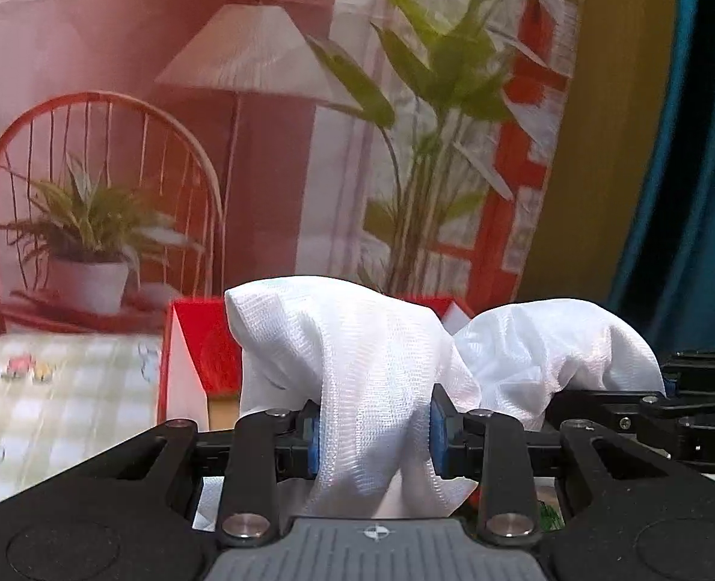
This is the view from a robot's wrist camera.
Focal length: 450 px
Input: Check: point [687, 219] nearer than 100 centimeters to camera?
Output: yes
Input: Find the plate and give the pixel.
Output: not in frame
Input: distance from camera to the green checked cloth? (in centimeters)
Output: 40.6
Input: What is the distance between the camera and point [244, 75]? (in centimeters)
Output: 52.8
